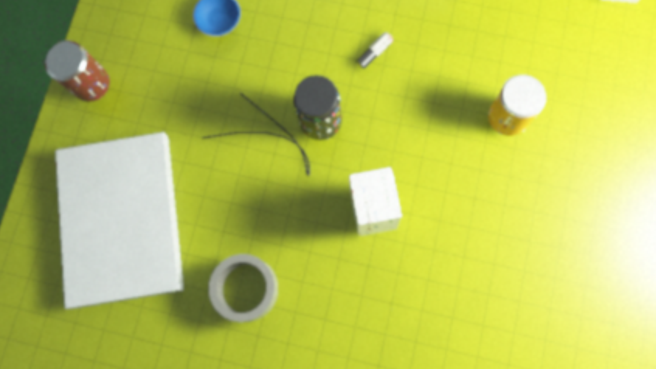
**Question:** From this vantage point, how far off is point column 118, row 272? (in m)
**Answer:** 1.19 m

**Question:** How far off is the can at pixel column 76, row 70 from point column 265, row 200? (in m)
**Answer:** 0.36 m

**Question:** What's the range from the camera to the can at pixel column 76, row 70? (in m)
**Answer:** 1.16 m

**Question:** Find the real distance, not the image one, between point column 2, row 189 and the bowl at pixel column 217, row 14. (in m)
**Answer:** 1.12 m

**Question:** How far off is point column 2, row 205 from point column 118, row 272? (in m)
**Answer:** 1.08 m

